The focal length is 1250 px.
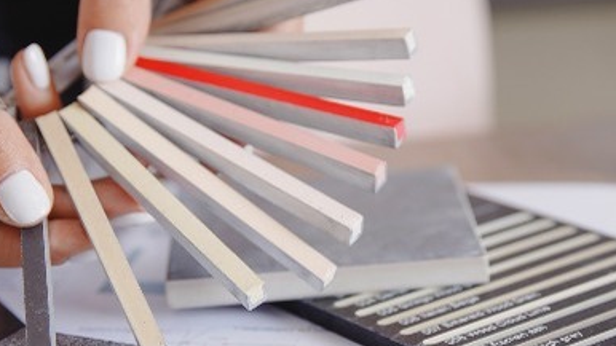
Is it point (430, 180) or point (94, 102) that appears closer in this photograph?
point (94, 102)

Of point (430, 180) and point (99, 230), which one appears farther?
point (430, 180)

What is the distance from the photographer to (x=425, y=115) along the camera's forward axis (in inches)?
39.8

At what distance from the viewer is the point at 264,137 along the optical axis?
507 mm

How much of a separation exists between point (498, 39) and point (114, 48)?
176 cm

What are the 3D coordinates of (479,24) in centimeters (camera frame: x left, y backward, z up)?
(-14, -105, 12)

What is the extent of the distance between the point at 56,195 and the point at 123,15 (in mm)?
84

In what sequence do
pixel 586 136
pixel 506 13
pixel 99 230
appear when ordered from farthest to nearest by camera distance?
pixel 506 13 > pixel 586 136 > pixel 99 230

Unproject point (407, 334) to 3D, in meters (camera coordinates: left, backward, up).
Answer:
(-0.04, -0.50, -0.07)

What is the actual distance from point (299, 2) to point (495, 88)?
1783 mm

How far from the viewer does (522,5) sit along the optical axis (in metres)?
2.17

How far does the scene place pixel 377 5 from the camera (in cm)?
97

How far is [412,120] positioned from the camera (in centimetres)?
101

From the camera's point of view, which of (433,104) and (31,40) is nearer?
(31,40)

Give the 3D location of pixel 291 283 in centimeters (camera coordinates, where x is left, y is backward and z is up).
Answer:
(1, -54, -5)

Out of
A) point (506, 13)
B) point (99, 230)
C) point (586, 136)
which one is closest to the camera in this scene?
point (99, 230)

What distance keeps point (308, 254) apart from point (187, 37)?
0.18m

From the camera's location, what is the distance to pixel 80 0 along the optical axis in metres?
0.57

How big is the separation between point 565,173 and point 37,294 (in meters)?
0.40

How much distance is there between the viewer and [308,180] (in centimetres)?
70

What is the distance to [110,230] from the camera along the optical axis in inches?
19.3

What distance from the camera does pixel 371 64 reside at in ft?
3.24

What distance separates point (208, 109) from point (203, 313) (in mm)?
98
